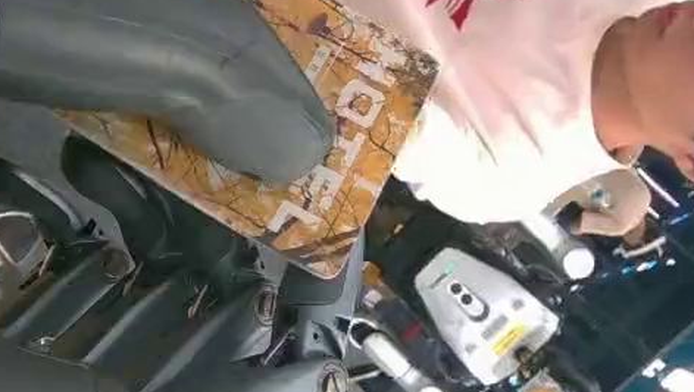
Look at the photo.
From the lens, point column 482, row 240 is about 1.92 metres away.
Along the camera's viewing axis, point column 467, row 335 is 1.81 metres out.
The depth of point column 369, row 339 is 1.92 metres.
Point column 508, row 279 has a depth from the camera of 1.84 metres.
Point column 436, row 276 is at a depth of 1.84 metres.
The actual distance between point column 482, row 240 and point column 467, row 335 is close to 0.29 metres.
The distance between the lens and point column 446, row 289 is 1.83 metres.
